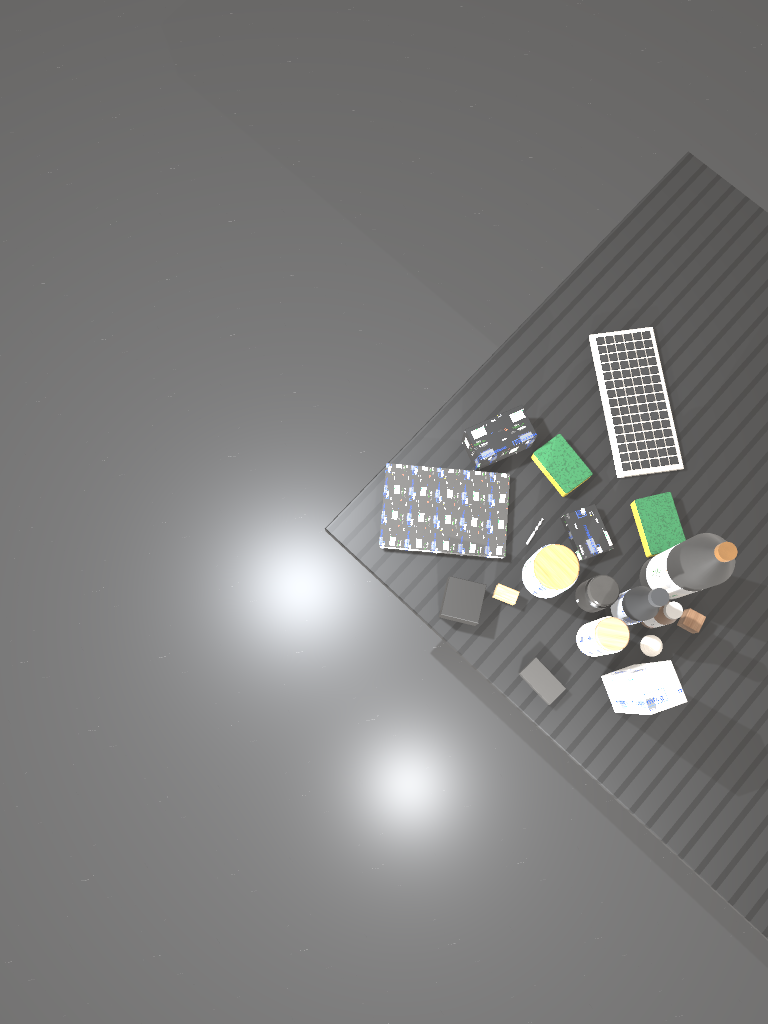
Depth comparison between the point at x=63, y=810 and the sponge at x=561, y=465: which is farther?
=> point at x=63, y=810
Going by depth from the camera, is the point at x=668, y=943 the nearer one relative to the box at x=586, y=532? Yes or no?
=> No.
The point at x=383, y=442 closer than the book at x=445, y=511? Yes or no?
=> No.
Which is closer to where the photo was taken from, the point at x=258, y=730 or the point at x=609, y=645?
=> point at x=609, y=645
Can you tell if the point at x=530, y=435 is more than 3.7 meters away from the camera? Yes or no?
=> No.
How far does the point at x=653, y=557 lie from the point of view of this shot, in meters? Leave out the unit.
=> 1.58
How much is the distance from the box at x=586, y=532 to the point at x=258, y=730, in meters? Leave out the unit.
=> 1.26
